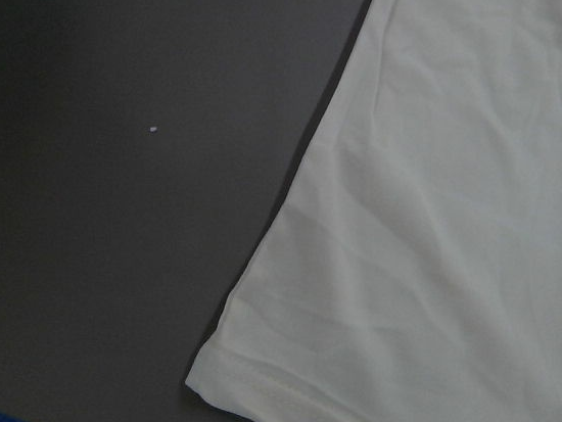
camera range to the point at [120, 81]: 7.7 inches
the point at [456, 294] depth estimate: 8.5 inches
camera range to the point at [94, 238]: 7.6 inches
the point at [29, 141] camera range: 7.4 inches
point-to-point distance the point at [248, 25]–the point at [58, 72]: 3.2 inches
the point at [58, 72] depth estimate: 7.5 inches
